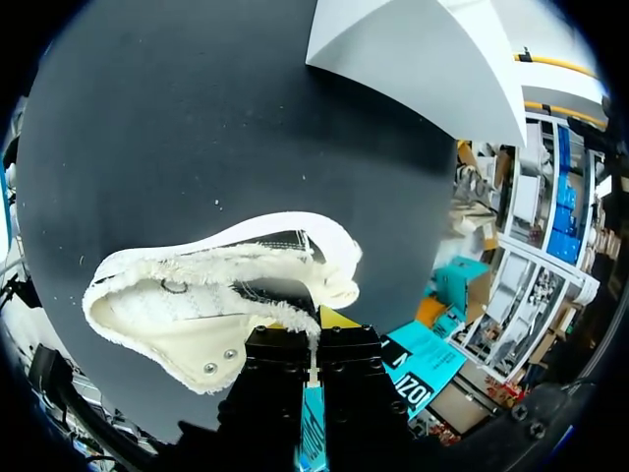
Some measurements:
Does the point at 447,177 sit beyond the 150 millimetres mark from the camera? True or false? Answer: True
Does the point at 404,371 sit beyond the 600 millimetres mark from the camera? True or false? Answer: False
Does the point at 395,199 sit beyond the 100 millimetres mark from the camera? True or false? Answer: True
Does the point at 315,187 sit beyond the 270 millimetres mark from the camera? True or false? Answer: False
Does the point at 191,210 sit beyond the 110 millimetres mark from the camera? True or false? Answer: True
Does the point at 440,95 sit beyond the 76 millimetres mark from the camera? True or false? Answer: True
